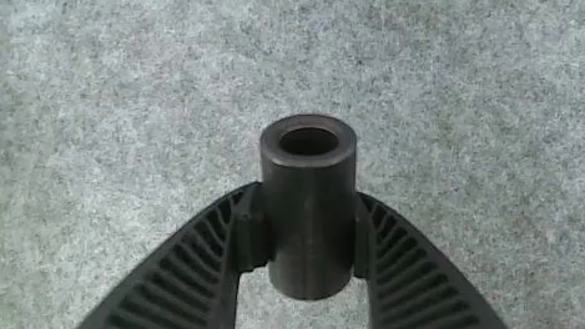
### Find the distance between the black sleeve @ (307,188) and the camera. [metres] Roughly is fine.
Around 0.11 m

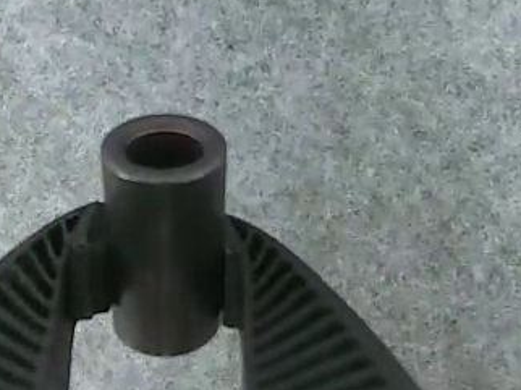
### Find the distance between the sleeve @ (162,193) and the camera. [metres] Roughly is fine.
Around 0.11 m

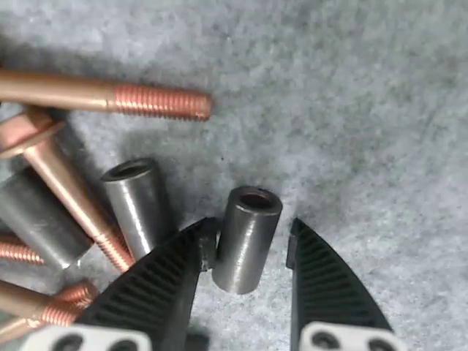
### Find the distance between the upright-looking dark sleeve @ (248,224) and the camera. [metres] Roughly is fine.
Around 0.10 m

